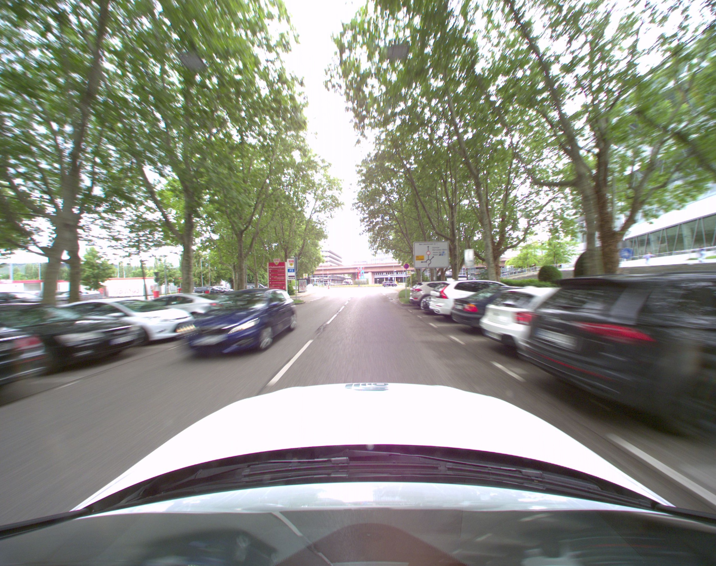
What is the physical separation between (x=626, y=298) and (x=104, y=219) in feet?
100

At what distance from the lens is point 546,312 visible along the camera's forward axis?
11.7 ft

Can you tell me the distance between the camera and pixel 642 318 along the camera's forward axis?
2707mm

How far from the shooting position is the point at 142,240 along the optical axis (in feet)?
78.5

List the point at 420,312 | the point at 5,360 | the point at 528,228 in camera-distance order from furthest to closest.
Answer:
the point at 528,228 → the point at 420,312 → the point at 5,360

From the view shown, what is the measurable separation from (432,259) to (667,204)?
1628cm

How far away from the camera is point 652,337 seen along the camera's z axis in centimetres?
265

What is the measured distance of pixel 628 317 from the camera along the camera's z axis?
273 cm

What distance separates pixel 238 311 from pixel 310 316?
6316 mm

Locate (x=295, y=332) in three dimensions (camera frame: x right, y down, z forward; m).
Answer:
(-2.16, 1.61, 8.55)

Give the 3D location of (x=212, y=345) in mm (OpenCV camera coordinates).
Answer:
(-3468, 1446, 6168)

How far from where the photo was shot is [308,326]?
9.68m

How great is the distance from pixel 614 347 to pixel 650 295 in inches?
28.1

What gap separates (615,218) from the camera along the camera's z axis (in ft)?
59.8

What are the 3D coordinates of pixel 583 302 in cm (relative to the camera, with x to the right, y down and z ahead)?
(260, 24, 315)

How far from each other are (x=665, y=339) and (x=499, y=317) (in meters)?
3.01

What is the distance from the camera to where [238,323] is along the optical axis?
6268 mm

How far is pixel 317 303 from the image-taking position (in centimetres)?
2162

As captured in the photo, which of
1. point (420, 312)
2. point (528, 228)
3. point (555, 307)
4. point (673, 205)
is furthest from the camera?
point (528, 228)

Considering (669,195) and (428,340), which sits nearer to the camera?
(428,340)

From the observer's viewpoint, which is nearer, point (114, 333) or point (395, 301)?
point (114, 333)

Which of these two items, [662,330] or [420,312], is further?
[420,312]

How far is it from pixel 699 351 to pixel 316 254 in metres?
62.8
